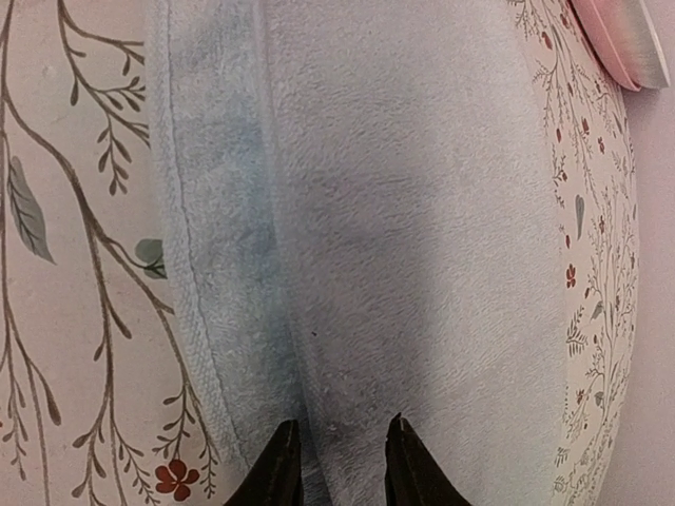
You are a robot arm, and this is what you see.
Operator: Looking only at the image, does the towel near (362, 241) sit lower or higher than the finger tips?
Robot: higher
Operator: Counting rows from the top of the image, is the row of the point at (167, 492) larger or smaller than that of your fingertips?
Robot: larger
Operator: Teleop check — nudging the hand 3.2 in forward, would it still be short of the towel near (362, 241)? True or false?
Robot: false
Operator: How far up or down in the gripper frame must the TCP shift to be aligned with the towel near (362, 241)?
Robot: 1.6 in up
